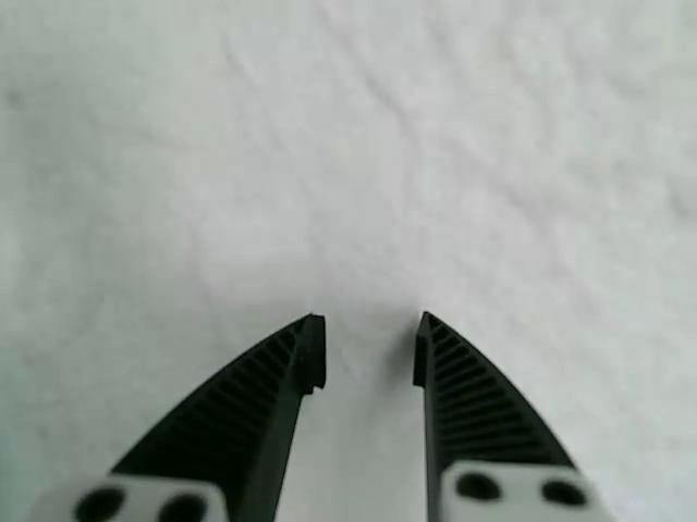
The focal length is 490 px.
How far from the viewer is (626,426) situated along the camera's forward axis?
0.406 ft

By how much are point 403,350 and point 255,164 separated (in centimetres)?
6.4

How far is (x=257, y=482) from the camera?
83mm

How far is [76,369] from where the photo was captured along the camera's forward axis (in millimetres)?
142

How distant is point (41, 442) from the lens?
0.475ft

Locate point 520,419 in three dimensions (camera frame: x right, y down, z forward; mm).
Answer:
(32, 29, 91)

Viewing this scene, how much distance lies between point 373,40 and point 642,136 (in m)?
0.070

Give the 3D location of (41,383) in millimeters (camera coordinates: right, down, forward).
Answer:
(-89, 36, 144)

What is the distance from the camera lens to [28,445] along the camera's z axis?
0.145m

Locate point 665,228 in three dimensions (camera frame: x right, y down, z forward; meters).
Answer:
(0.078, -0.008, 0.120)

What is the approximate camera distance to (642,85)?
11.9 cm

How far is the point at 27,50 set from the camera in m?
0.140

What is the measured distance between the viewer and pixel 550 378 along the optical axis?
12.6cm

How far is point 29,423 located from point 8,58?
0.107 metres

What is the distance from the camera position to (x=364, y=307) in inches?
5.14

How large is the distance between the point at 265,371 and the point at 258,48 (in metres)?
0.084

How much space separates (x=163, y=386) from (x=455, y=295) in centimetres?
8.5

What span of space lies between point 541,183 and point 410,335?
5.1 cm
